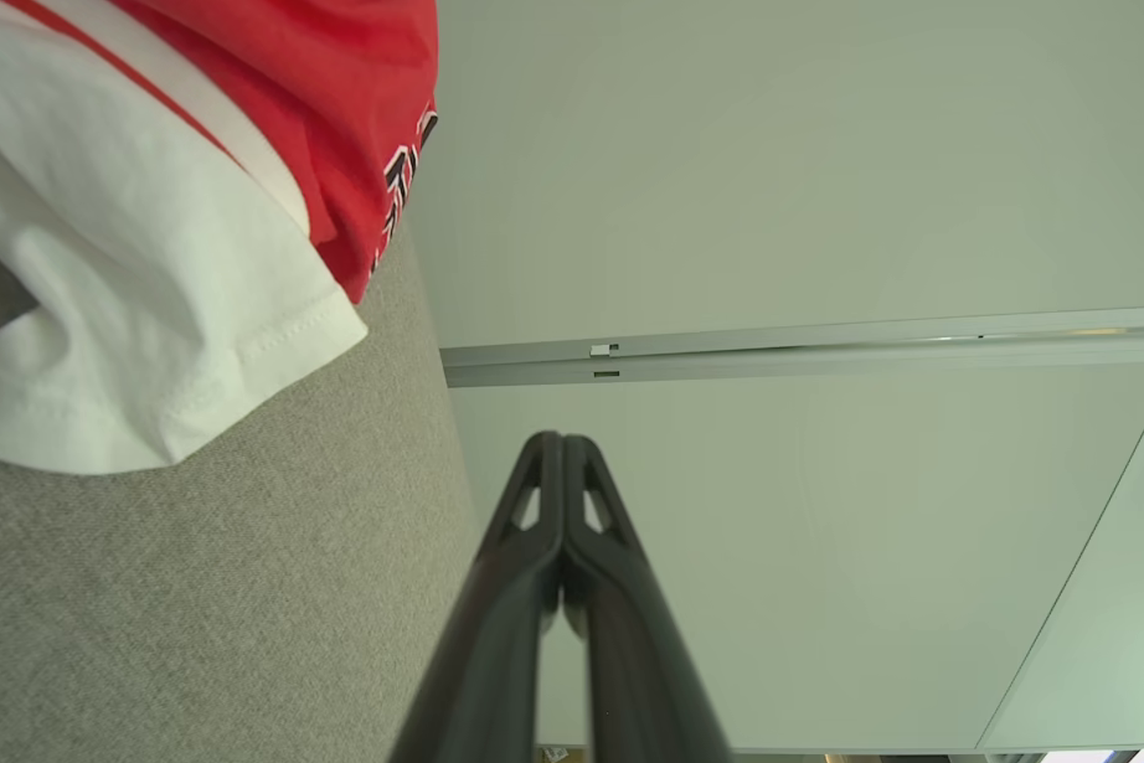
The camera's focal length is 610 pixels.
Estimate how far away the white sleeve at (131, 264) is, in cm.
12.3
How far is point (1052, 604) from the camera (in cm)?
98.8
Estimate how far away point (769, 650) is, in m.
1.065
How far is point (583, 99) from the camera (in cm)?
55.4
